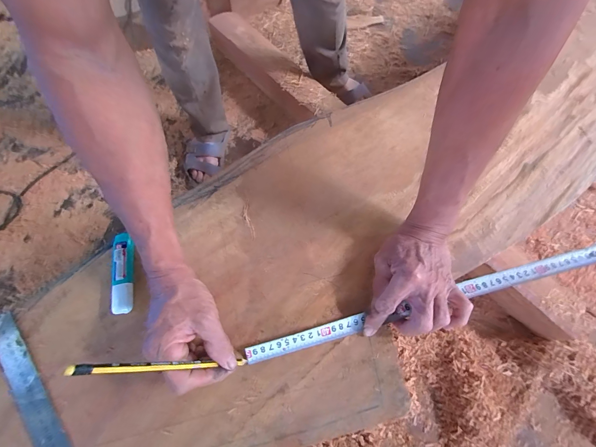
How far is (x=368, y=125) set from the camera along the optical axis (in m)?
0.475

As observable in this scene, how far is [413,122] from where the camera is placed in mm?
475

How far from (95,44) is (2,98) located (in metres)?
1.113

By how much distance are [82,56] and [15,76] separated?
1.165 metres

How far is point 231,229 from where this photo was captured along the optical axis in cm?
39.8

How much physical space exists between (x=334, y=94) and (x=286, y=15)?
52.6 cm

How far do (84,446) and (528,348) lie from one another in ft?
2.759

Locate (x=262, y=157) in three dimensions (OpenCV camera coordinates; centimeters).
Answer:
(-5.5, -10.4, 44.3)

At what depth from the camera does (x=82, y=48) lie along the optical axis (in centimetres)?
24.2

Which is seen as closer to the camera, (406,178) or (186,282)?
(186,282)

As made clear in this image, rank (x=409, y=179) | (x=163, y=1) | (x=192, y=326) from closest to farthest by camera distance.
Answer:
(x=192, y=326)
(x=409, y=179)
(x=163, y=1)

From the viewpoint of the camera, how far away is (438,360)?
2.126 ft

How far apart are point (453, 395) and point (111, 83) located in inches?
31.93

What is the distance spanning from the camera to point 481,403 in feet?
1.943

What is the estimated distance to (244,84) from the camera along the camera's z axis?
97.8 cm

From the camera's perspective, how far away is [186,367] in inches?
10.85

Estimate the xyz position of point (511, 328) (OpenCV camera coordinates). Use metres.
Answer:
(0.527, 0.259, 0.695)

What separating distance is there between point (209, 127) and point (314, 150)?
44.7 centimetres

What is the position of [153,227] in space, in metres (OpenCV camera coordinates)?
(-0.155, 0.004, 0.302)

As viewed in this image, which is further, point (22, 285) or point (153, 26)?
point (22, 285)

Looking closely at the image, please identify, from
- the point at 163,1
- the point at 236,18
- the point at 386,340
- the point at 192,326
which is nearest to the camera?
the point at 192,326

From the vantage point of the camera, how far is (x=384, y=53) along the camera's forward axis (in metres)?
1.037

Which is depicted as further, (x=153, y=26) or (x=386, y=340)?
(x=153, y=26)
